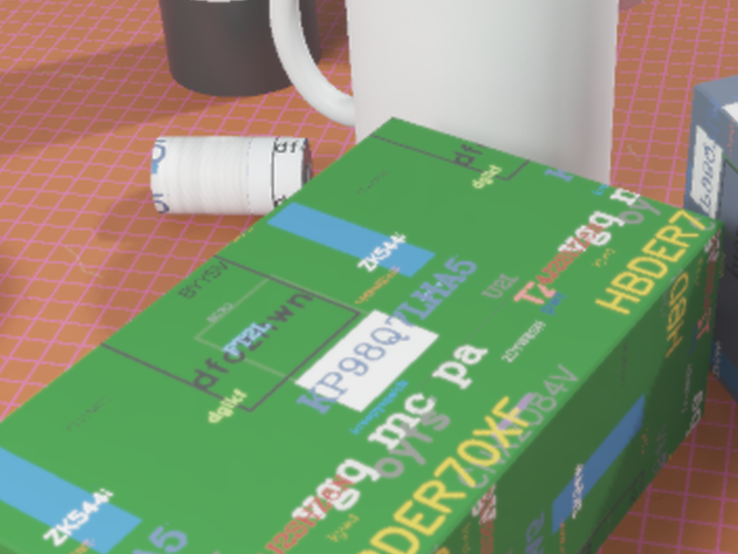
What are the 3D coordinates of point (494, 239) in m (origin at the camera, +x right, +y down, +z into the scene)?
(0.032, -0.009, 0.380)

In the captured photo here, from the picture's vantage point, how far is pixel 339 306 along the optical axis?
361 mm

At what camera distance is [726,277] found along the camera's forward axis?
411mm

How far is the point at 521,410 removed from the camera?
32.7 centimetres

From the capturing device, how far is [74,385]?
343 millimetres

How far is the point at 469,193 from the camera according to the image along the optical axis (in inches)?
15.63

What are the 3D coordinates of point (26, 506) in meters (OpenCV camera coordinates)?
(-0.071, 0.048, 0.313)

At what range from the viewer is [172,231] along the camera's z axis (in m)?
0.51

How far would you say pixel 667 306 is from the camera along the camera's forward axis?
36.5 centimetres

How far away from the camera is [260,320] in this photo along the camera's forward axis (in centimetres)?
35.8

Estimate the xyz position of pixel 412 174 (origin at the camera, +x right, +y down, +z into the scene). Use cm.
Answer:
(1.2, -2.7, 40.6)

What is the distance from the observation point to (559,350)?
34.3 cm
